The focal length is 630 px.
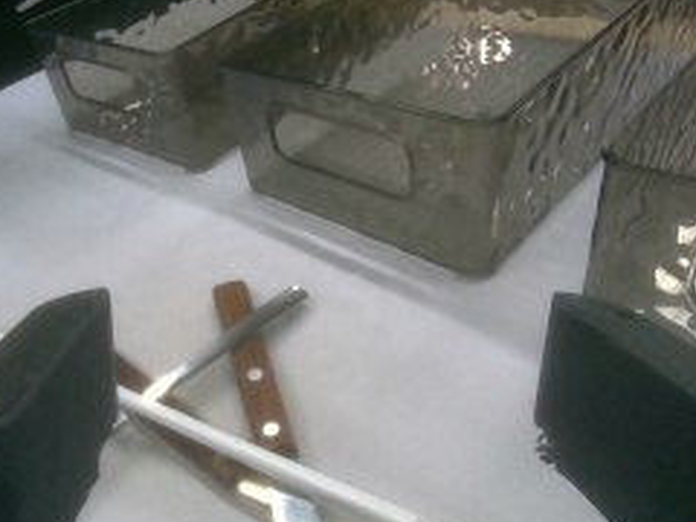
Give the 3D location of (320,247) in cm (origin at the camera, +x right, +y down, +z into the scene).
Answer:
(-1.4, -0.6, 31.3)

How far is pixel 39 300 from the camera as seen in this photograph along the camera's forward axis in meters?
0.301

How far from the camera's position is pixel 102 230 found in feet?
1.127

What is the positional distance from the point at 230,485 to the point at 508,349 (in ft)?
0.389

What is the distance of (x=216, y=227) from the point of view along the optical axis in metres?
0.334

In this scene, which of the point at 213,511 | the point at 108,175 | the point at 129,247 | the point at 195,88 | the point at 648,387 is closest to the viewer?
the point at 648,387

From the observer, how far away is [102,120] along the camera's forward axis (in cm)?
40.9

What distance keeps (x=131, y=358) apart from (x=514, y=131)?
18.1 centimetres

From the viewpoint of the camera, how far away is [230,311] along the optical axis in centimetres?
26.9

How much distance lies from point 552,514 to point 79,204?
30.3 cm

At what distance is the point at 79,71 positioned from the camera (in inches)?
15.35

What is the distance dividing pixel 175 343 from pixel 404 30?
0.270 metres

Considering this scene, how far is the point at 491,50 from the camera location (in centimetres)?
46.8

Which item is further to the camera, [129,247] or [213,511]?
[129,247]

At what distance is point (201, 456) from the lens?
21.3 cm

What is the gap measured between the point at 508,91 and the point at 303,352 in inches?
9.62

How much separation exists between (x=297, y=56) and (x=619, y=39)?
0.160 metres

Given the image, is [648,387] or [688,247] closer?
[648,387]

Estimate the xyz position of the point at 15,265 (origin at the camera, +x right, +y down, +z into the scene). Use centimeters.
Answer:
(-18.1, 0.2, 32.5)

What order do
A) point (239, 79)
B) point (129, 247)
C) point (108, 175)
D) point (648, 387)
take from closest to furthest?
point (648, 387)
point (239, 79)
point (129, 247)
point (108, 175)

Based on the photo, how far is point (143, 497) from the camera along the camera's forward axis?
0.693 ft

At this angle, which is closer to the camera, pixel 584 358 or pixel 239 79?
pixel 584 358

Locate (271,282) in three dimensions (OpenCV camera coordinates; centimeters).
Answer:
(-3.7, 1.0, 29.5)
